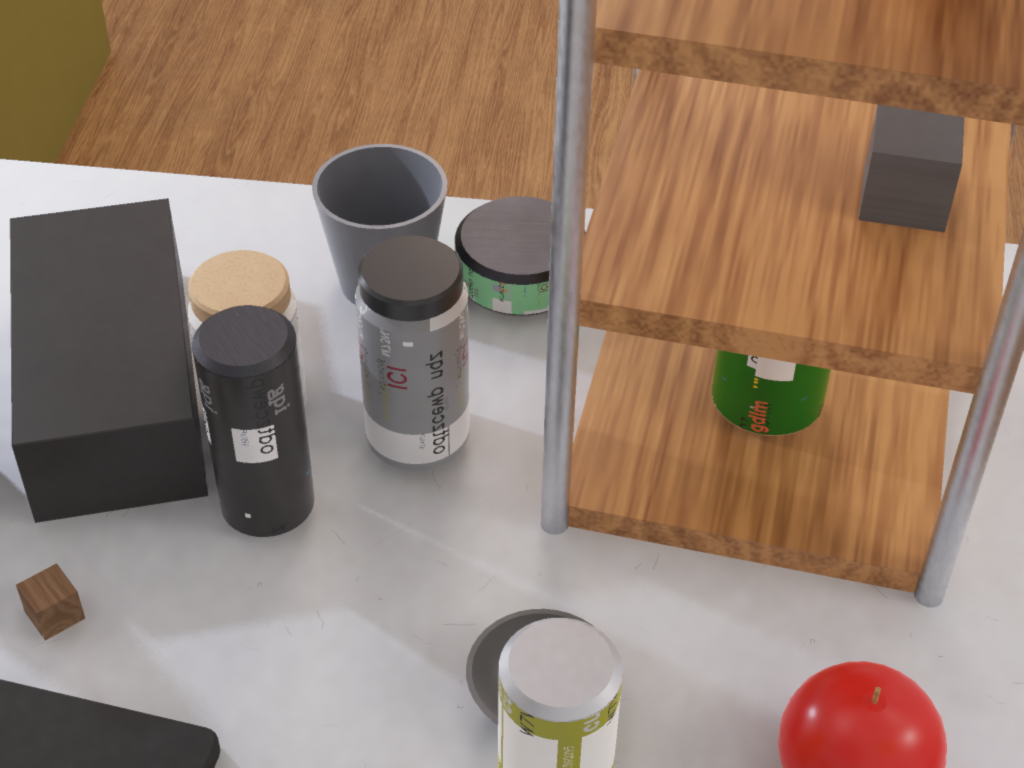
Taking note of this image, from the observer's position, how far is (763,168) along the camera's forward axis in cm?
88.1

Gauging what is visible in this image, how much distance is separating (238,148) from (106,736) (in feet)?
5.46

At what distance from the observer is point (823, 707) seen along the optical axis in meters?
0.77

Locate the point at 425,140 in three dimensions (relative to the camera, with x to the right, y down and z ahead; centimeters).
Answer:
(-12.6, -35.5, 240.7)

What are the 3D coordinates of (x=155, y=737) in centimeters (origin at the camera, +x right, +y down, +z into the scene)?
(-17.6, 17.5, 81.7)

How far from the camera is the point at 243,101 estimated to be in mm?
2469

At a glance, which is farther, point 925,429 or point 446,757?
point 925,429

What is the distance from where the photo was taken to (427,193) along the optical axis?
1047 mm

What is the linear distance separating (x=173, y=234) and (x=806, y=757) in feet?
1.65

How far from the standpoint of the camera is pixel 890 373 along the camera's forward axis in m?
0.79

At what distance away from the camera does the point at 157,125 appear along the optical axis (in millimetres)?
2426

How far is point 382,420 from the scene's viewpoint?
930 millimetres

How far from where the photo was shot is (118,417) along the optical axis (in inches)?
35.28

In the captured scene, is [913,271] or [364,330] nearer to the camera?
[913,271]

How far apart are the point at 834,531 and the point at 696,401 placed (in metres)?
0.12

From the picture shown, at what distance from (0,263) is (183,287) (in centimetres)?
12.7

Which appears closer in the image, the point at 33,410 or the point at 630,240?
the point at 630,240
